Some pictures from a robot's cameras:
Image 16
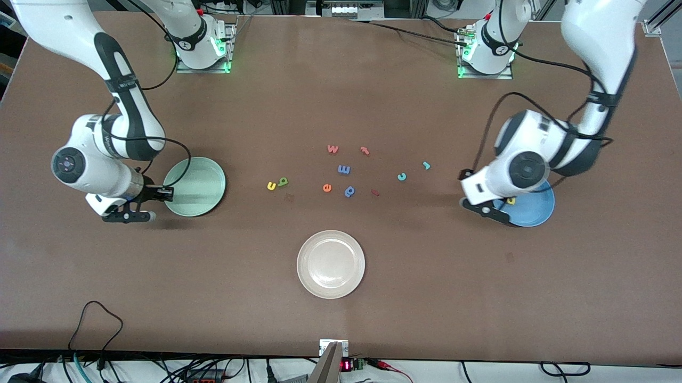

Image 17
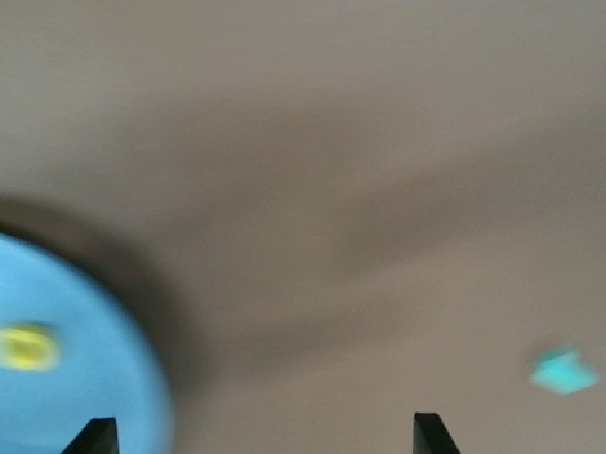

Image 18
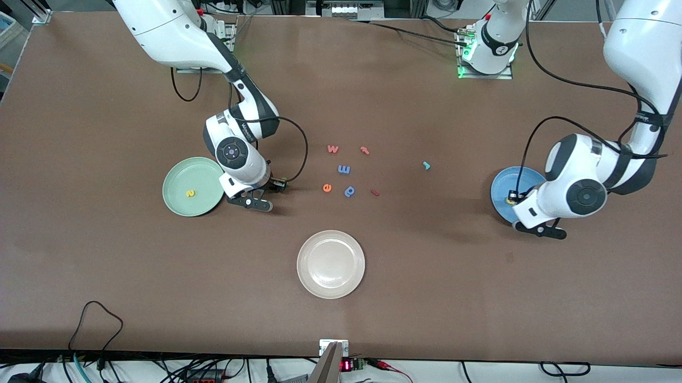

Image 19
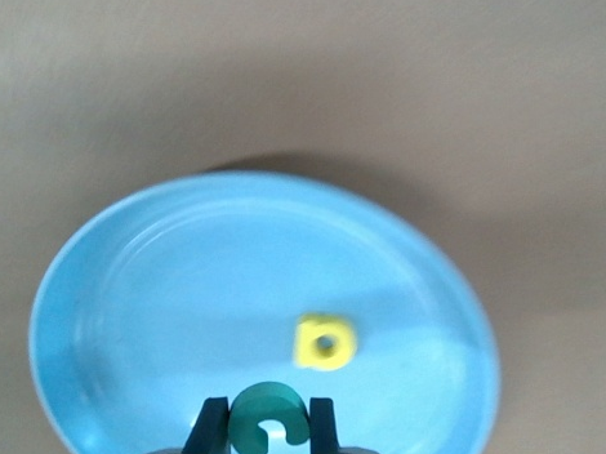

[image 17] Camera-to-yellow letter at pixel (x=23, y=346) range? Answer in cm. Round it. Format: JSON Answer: {"answer_cm": 26}
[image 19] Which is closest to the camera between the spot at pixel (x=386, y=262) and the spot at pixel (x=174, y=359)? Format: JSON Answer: {"answer": "spot at pixel (x=386, y=262)"}
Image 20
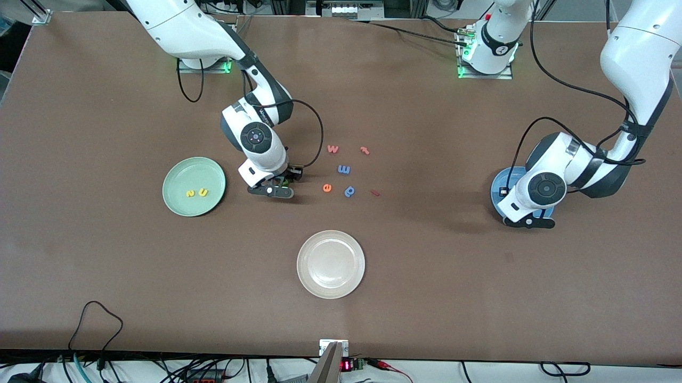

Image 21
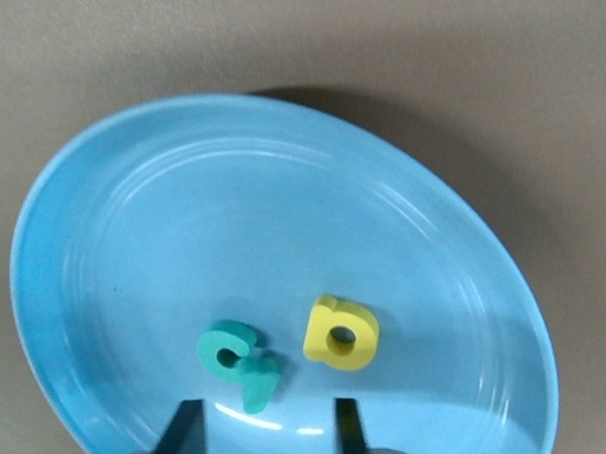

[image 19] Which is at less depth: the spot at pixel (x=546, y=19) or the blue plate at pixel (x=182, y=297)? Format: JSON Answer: {"answer": "spot at pixel (x=546, y=19)"}
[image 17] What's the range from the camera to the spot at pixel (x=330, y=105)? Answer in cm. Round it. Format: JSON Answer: {"answer_cm": 22}
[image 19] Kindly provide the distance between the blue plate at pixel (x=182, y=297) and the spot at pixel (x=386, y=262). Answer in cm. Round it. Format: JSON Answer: {"answer_cm": 9}
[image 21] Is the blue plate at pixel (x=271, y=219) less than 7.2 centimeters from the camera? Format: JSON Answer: {"answer": false}
